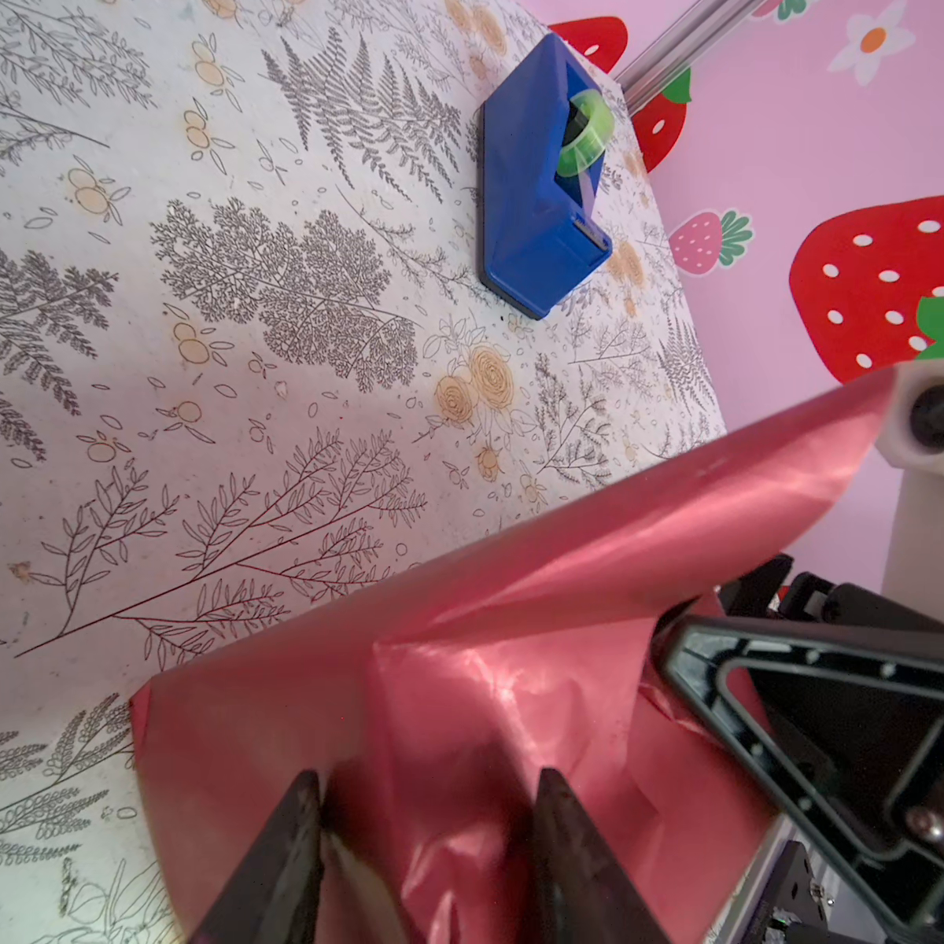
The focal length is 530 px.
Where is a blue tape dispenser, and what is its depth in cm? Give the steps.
Pixel: (548, 119)
Edge pixels: (480, 175), (599, 177)
Apparent span = √((599 - 480)² + (177 - 175)²) = 119 px
True span ≈ 7.8 cm
Depth = focal length × true span / apparent span = 530 × 7.8 / 119 = 34.7 cm
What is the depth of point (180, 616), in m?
0.18
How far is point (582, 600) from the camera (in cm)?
9.3
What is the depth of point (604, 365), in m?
0.43
